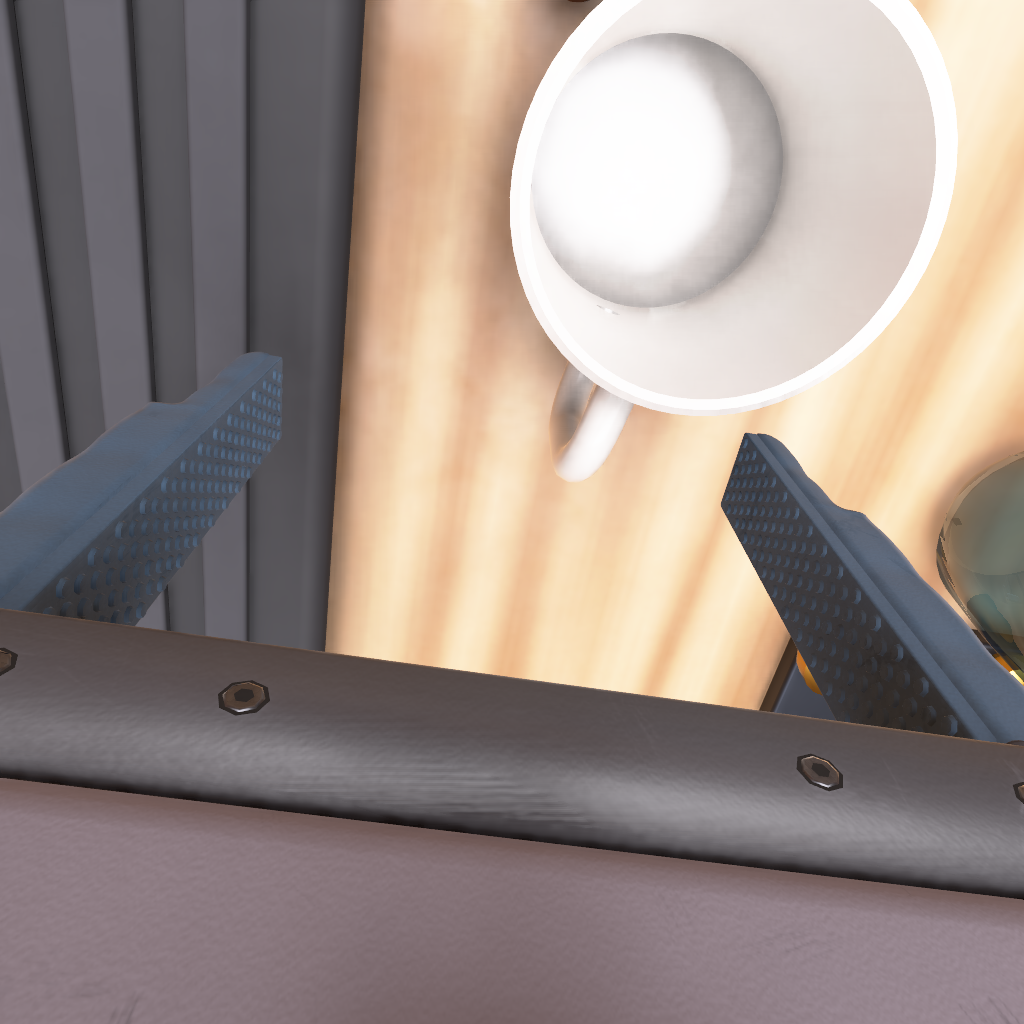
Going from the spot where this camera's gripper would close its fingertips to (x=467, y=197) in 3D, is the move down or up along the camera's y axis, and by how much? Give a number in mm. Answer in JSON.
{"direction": "up", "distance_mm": 80}

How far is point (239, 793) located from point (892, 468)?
0.915 feet

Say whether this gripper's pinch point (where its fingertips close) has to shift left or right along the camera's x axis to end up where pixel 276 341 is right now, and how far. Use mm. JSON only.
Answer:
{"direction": "left", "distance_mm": 74}

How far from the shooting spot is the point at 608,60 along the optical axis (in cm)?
21.3

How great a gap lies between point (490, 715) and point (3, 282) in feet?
0.731

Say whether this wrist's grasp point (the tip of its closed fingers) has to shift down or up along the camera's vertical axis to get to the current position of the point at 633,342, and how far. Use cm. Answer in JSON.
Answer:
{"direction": "up", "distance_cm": 2.6}

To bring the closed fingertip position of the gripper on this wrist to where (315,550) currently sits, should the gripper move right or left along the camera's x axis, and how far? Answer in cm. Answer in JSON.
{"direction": "left", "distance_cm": 7.2}

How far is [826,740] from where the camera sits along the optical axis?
0.261 feet

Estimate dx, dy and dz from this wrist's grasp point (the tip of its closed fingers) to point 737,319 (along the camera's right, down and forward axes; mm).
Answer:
(65, -34, 4)

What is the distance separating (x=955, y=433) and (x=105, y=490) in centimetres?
28.0

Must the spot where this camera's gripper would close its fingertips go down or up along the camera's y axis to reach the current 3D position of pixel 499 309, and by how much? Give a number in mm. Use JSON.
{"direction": "up", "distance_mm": 48}

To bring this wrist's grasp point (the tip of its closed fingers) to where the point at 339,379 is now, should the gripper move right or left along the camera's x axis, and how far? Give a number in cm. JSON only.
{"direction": "left", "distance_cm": 5.7}

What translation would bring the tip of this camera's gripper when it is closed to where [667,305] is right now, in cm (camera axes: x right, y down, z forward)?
(5.3, -4.8, 3.9)

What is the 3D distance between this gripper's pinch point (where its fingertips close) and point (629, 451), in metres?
0.083

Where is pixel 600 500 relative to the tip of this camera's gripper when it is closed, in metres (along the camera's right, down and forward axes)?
(0.035, 0.018, 0.080)

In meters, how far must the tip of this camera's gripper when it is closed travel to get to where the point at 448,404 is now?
0.069

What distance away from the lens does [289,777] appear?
0.209 feet

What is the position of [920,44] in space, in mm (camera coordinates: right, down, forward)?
(76, -87, 135)

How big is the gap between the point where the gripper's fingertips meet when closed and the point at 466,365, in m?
0.065

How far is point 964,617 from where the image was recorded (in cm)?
31.2
